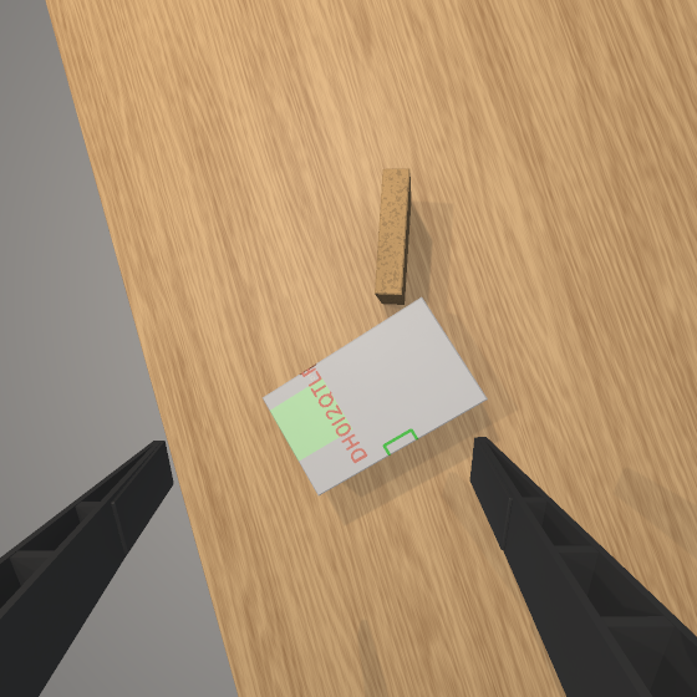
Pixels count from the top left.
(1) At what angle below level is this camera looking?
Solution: ~80°
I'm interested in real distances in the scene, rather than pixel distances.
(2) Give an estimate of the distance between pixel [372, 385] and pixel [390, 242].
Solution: ~0.085m
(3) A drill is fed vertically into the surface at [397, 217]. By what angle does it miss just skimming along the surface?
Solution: ~90°
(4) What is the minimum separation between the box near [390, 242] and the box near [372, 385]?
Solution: ~0.006m
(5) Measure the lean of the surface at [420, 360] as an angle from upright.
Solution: ~90°
